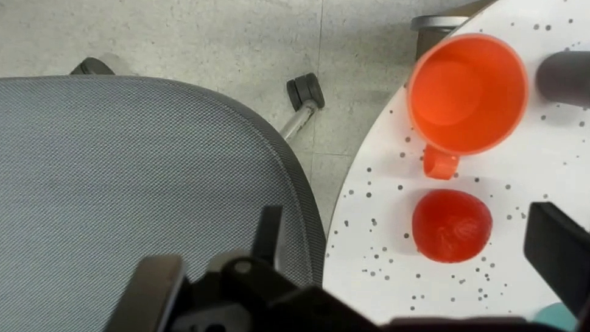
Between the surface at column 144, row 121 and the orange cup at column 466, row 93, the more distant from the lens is the surface at column 144, row 121.
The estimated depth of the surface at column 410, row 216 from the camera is 269 mm.
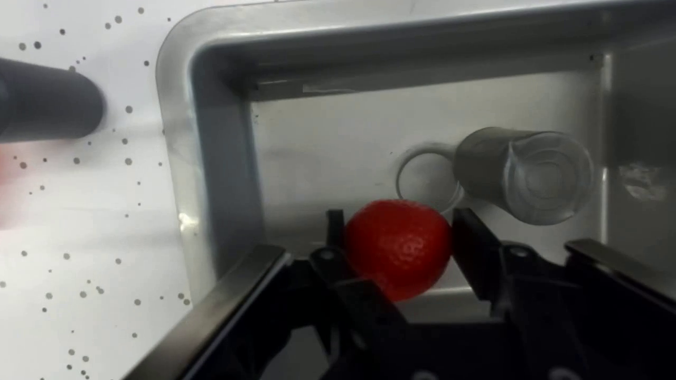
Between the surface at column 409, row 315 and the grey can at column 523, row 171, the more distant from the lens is the surface at column 409, row 315.
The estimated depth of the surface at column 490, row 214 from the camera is 236 mm.
